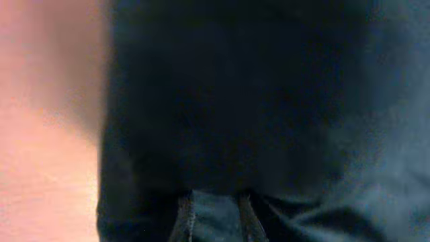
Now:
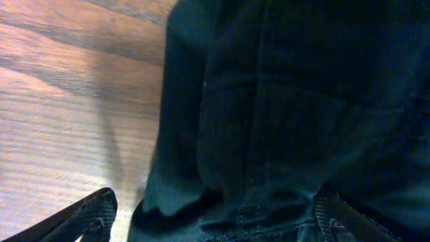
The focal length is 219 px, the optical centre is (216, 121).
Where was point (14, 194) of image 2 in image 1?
out of view
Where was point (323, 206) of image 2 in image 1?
on the gripper
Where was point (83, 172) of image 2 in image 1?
out of view
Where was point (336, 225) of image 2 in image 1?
on the gripper
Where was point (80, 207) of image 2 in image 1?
on the gripper
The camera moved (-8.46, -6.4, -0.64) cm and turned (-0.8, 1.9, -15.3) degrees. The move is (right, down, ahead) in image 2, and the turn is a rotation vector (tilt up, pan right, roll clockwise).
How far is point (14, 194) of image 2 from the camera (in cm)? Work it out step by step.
Same point in image 1: out of view, so can't triangulate
Estimated depth ~ 10.6 cm
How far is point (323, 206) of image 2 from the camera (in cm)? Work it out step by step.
Same point in image 1: it moves with the camera, so can't triangulate
Estimated depth ~ 9.0 cm
